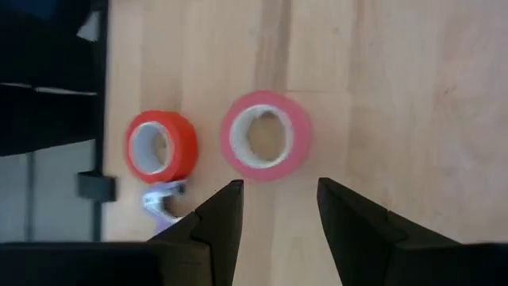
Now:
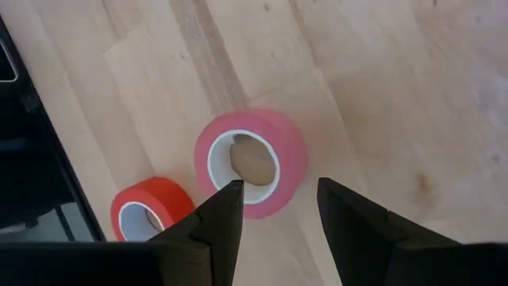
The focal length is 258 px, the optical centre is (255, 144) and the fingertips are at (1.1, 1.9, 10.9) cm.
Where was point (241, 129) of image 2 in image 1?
[272, 109]
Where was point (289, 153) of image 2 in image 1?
[299, 144]
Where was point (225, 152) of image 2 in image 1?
[248, 121]
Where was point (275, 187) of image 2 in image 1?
[276, 163]
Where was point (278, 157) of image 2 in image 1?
[290, 143]
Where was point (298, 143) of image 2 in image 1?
[309, 140]
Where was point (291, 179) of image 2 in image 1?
[292, 162]
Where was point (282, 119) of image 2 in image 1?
[305, 117]
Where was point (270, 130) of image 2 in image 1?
[294, 119]
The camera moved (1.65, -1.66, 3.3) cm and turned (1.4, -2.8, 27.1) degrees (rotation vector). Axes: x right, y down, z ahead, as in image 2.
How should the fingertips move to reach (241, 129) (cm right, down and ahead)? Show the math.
Match in image 1: (272, 109)
Lens distortion: small
Without the rotation = (272, 109) rotated by (-1.4, 2.8, -27.1) degrees = (268, 108)
Disparity in x = 268 - 241 = 27 px
Pixels from centre = 268 - 255 = 13 px
Depth = (focal length · move right - pixels from centre · move ahead) / disparity = (258 · 1.65 - 13 · 3.3) / 27 = (425.7 - 42.9) / 27 = 382.8 / 27 = 14.2 cm
Right of the camera = (x - centre x) · depth / focal length = (241 - 255) · 14.2 / 258 = -0.8 cm
Down from the camera = (y - centre y) · depth / focal length = (129 - 144) · 14.2 / 258 = -0.8 cm
From the fingertips = (right, down, depth) - fingertips = (-0.8, -0.8, 14.2) - (1.1, 1.9, 10.9) = (-1.9, -2.7, 3.3) cm
Would the fingertips close on that exact spot? no
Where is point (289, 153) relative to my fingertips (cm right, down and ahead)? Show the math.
Match in image 1: (299, 144)
Lens distortion: small
Without the rotation = (299, 144) rotated by (-1.4, 2.8, -27.1) degrees = (308, 127)
Disparity in y = 127 - 153 = -26 px
Pixels from centre = 127 - 144 = -17 px
Depth = (focal length · move down - pixels from centre · move ahead) / disparity = (258 · (-1.66) - (-17) · 3.3) / (-26) = (-428.28 - (-56.1)) / (-26) = -372.18 / (-26) = 14.3 cm
Right of the camera = (x - centre x) · depth / focal length = (289 - 255) · 14.3 / 258 = 1.9 cm
Down from the camera = (y - centre y) · depth / focal length = (153 - 144) · 14.3 / 258 = 0.5 cm
From the fingertips = (right, down, depth) - fingertips = (1.9, 0.5, 14.3) - (1.1, 1.9, 10.9) = (0.8, -1.4, 3.4) cm
Would the fingertips close on that exact spot? no
